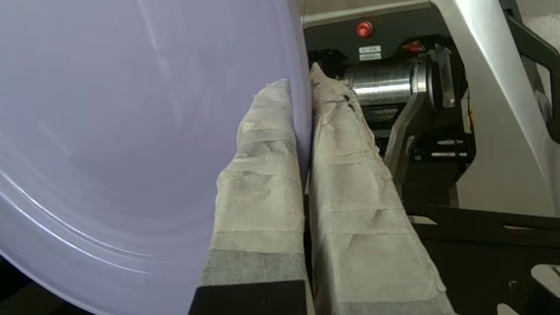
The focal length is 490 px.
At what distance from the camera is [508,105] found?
0.791 metres

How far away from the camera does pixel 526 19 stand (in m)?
0.952

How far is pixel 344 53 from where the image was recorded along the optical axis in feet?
2.890

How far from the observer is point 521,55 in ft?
2.614

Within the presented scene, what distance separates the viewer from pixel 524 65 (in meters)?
0.800

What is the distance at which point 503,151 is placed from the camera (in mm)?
829

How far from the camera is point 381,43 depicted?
0.846 m

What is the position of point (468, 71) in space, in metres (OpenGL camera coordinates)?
(0.308, 0.141, -0.791)

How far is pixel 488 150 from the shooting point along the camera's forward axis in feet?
2.748

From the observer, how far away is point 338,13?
0.858 meters
